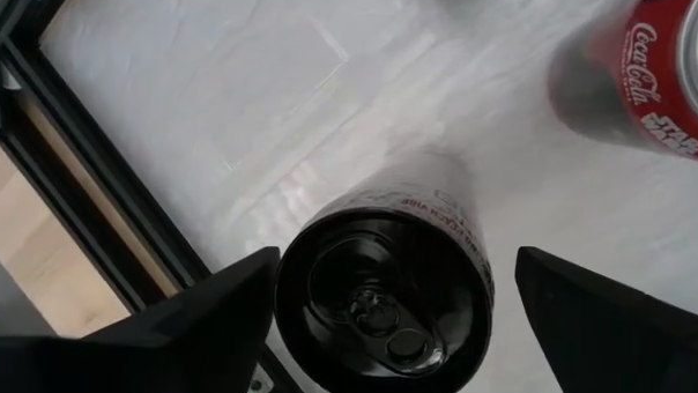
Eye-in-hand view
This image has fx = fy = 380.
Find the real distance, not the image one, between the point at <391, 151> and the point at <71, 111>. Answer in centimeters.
About 24.7 cm.
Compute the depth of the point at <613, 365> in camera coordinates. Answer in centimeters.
About 6.9 cm.
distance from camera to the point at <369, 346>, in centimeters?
About 9.6 cm.
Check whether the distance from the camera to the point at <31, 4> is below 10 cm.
No.
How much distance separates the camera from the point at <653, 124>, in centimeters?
About 10.4 cm.
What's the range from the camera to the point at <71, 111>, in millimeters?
About 288 mm.
